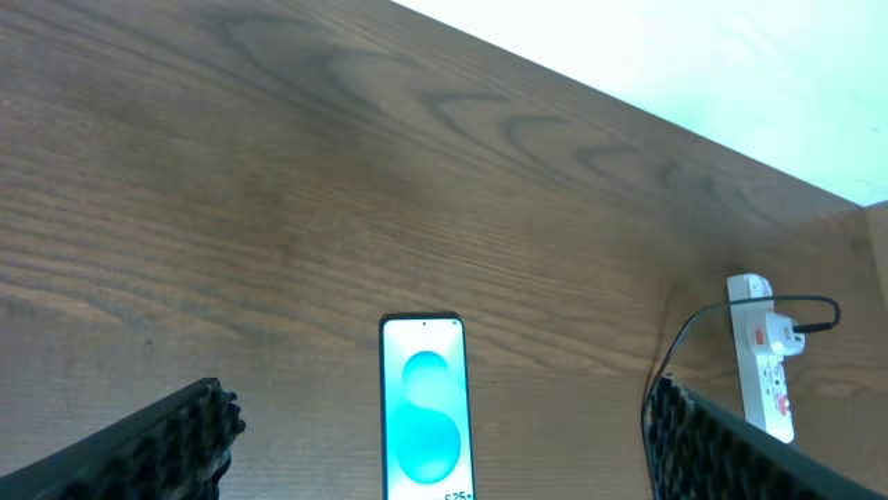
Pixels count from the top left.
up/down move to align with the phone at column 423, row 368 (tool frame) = 7.0 inches down
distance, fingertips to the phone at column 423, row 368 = 11.1 inches
